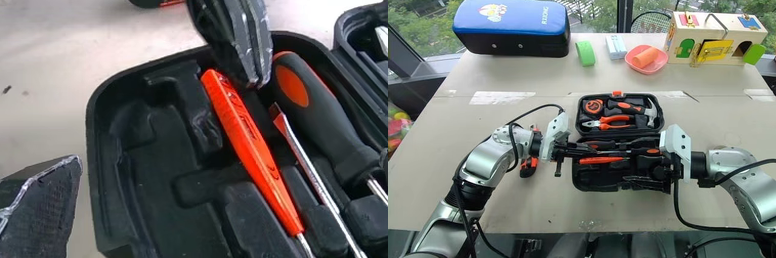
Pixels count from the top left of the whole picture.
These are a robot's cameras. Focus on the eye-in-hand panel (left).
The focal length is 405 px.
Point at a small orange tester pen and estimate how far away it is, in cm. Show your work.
Position in the image: (256, 158)
Endpoints: (253, 180), (276, 168)
Apparent size = sqrt((276 - 253)^2 + (180 - 168)^2) = 26 px
True size: about 1.3 cm
Depth = focal length * true size / apparent size = 405 * 1.3 / 26 = 20.2 cm
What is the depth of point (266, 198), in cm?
18.0
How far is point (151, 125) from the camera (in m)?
0.224
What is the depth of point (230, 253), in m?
0.174
